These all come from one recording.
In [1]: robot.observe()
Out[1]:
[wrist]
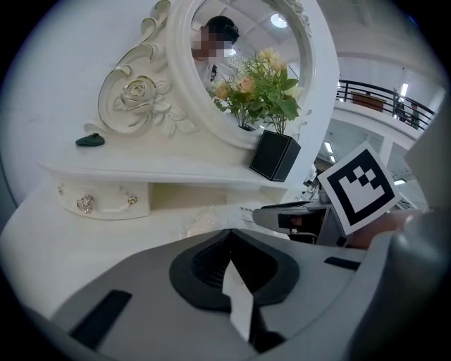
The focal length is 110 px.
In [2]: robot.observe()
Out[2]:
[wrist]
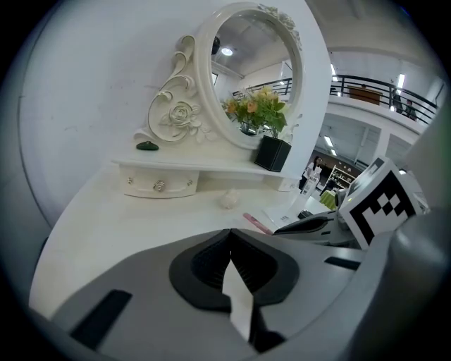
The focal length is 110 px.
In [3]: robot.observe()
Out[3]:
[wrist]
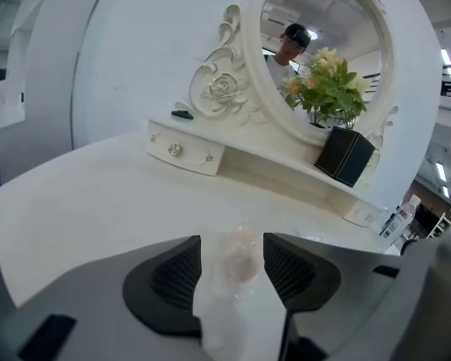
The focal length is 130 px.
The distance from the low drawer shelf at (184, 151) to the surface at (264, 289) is 0.251 m.
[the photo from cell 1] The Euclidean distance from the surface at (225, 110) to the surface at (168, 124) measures 0.225 m.
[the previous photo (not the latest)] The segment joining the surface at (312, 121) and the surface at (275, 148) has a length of 0.634 m.
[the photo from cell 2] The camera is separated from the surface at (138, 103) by 0.206 m.
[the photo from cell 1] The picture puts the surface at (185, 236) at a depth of 0.146 m.
